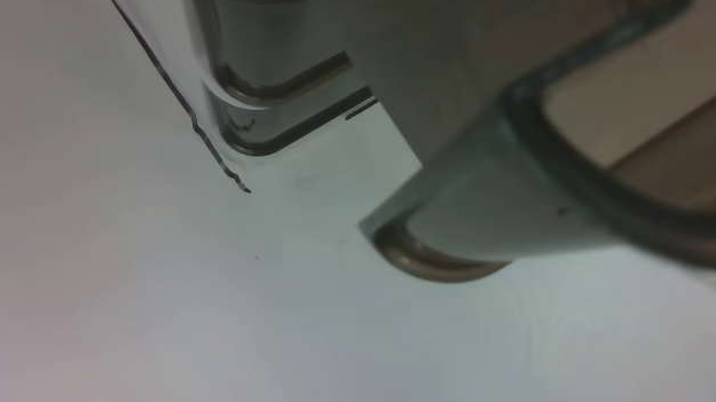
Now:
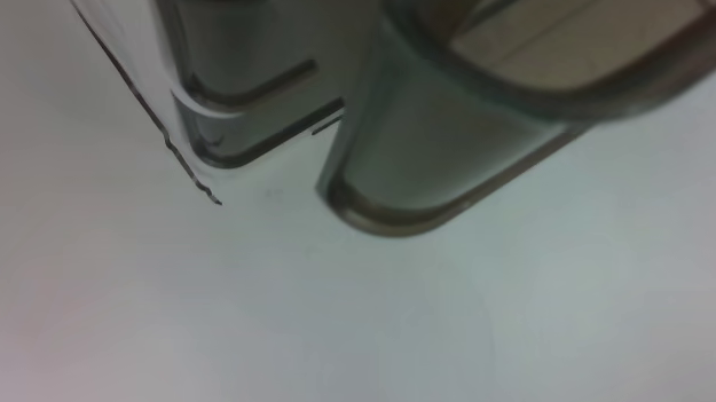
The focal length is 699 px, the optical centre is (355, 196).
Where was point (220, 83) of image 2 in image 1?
[253, 75]
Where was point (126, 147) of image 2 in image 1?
[151, 128]
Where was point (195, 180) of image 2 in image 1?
[223, 166]
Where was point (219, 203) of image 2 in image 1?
[247, 191]
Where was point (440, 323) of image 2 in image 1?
[474, 321]
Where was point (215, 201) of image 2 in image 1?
[244, 188]
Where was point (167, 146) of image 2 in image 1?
[194, 129]
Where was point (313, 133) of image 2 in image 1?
[346, 118]
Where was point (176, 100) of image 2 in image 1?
[207, 90]
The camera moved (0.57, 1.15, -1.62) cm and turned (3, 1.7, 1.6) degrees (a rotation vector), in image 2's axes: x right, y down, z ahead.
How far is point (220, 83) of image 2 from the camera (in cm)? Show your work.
In image 1: (253, 75)
Lens distortion: small
With the camera's turn undone = (253, 75) rotated by (-3, -1.7, -1.6) degrees = (230, 115)
Disparity in y = 115 - 83 = 32 px
Pixels from centre = 115 - 196 = -81 px
Depth = (focal length * move down - pixels from centre * move ahead) / disparity = (699 * 1.15 - (-81) * (-1.62)) / 32 = (803.85 - 131.22) / 32 = 672.63 / 32 = 21.0 cm
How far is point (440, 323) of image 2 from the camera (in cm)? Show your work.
In image 1: (474, 321)
Lens distortion: small
With the camera's turn undone = (474, 321) rotated by (-3, -1.7, -1.6) degrees = (458, 355)
Disparity in y = 355 - 323 = 32 px
Pixels from centre = 355 - 196 = 159 px
Depth = (focal length * move down - pixels from centre * move ahead) / disparity = (699 * 1.15 - 159 * (-1.62)) / 32 = (803.85 - (-257.58)) / 32 = 1061.43 / 32 = 33.2 cm
